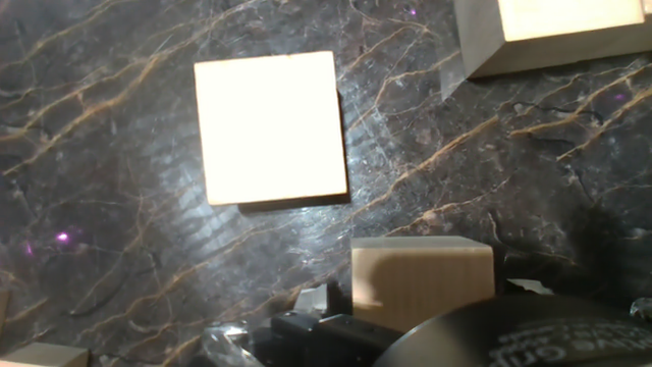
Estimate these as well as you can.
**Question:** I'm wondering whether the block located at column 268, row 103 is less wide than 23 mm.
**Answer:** no

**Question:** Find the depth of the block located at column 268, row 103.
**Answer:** It's about 191 mm away.

